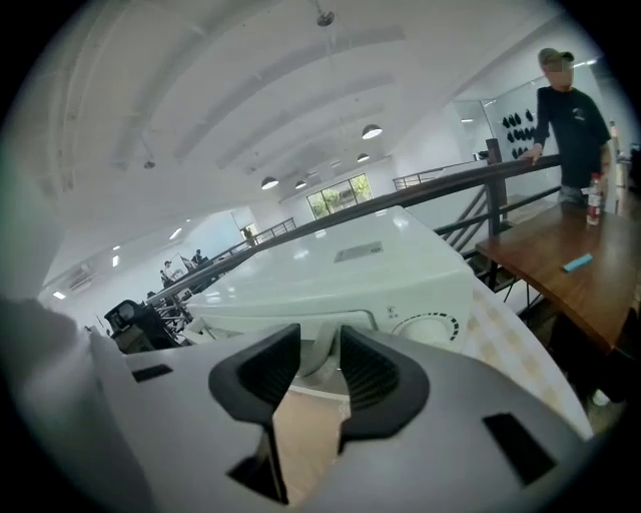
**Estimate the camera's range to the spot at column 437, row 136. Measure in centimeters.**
Somewhere near 242cm.

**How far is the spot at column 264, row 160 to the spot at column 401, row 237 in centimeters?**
Close to 559cm.

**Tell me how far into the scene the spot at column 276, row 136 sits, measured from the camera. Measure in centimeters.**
Estimated at 352cm.

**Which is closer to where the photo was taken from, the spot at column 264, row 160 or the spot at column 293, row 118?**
I'd say the spot at column 293, row 118.

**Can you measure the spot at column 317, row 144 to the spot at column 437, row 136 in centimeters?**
About 369cm apart.

